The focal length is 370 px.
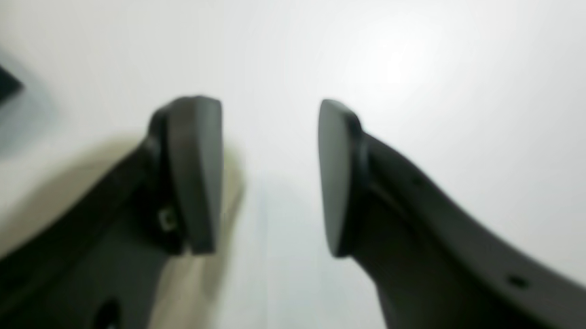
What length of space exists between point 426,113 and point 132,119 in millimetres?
120

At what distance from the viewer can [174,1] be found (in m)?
0.13

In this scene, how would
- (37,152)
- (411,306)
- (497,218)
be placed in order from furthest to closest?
(497,218), (37,152), (411,306)

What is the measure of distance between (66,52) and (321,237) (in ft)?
0.39

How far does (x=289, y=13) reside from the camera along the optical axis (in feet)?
0.48

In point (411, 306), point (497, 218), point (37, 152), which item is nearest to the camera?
point (411, 306)

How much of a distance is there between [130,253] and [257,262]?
7.7 centimetres

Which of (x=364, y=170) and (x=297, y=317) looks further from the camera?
(x=297, y=317)

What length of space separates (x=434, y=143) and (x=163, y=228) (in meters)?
0.12

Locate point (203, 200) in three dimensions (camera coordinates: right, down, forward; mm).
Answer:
(-20, 8, 82)

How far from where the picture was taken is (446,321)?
2.47 inches

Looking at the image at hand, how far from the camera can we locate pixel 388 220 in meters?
0.08

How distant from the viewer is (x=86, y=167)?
0.13 meters

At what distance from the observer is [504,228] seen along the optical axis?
17.7 cm

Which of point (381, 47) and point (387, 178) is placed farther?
point (381, 47)

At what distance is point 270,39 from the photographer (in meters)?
0.14

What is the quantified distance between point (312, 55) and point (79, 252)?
0.380 feet

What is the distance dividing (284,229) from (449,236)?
9.1cm

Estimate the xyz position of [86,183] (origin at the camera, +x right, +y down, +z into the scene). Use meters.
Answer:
(-0.073, 0.007, 0.128)

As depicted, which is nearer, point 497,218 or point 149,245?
point 149,245

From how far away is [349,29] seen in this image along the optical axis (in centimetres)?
15.3

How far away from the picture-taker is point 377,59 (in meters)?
0.16

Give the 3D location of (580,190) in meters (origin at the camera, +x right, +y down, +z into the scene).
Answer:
(0.138, 0.013, 0.188)
